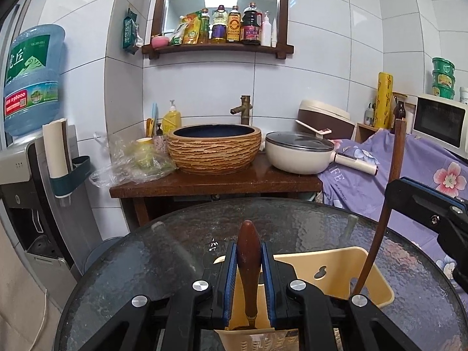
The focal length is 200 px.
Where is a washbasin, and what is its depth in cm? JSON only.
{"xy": [214, 148], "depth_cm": 63.9}
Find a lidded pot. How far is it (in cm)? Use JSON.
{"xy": [297, 153], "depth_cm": 68.2}
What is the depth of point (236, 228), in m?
0.459
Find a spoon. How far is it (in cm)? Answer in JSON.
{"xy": [249, 263], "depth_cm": 11.0}
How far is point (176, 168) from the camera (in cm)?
71.4
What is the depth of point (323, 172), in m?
0.776
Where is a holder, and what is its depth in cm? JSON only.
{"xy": [348, 276], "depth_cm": 17.8}
